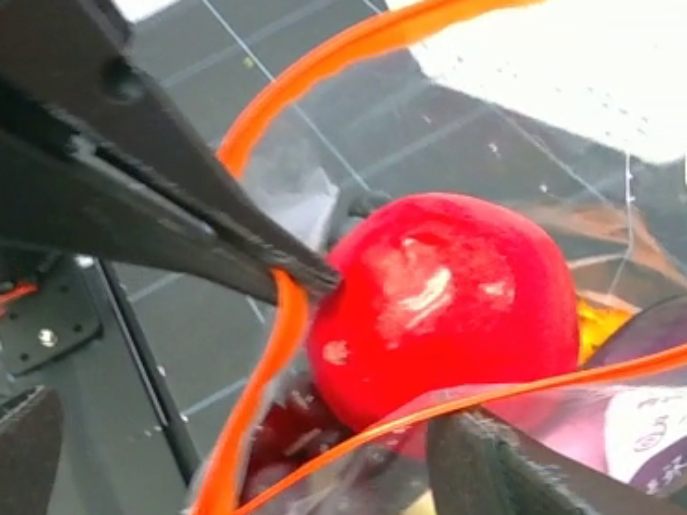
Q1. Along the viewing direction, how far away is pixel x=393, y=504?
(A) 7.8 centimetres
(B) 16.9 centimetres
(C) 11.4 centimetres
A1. (B)

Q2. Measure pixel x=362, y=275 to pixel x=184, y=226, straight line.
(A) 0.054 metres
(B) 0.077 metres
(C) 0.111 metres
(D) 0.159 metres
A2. (A)

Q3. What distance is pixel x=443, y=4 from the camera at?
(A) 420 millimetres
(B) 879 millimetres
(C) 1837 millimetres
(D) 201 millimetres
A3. (D)

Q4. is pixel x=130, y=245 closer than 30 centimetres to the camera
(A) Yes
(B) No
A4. (A)

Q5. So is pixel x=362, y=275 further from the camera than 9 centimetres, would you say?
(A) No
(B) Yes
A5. (B)

